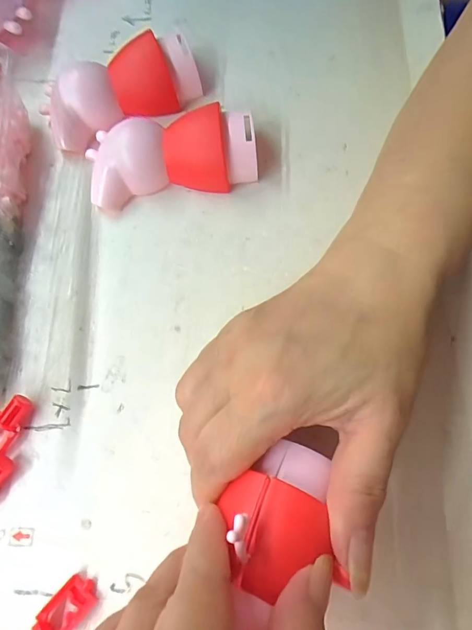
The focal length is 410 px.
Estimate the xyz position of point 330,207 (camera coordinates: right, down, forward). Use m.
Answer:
(0.057, -0.065, 0.243)

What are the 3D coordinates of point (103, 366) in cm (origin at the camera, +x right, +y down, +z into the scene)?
(-7.3, 2.8, 22.2)

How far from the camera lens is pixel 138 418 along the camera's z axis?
0.696ft

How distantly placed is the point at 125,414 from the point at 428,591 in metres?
0.164

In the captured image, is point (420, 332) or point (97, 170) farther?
point (97, 170)

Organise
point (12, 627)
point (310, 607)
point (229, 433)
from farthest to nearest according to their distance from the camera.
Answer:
point (12, 627)
point (229, 433)
point (310, 607)

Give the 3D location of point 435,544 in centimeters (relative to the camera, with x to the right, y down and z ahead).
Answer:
(9.2, 10.6, 18.6)

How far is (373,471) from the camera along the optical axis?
0.144 metres

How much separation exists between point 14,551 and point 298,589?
0.478 ft

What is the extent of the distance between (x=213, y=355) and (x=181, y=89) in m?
0.186

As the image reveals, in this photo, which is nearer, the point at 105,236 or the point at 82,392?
the point at 82,392

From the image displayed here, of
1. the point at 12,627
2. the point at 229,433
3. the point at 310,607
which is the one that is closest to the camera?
the point at 310,607

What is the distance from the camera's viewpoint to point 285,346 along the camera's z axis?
0.511 feet

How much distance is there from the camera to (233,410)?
0.154 m

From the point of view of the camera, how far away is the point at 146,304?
0.230 metres

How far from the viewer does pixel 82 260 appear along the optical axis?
0.242 m

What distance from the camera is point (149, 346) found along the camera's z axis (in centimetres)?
22.3

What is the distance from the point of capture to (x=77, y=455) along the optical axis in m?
0.209

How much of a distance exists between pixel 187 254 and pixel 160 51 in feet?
0.411

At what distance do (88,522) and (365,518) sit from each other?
0.134 m

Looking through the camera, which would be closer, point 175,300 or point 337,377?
point 337,377

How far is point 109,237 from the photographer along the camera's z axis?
247 mm

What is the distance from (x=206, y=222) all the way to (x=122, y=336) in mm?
84
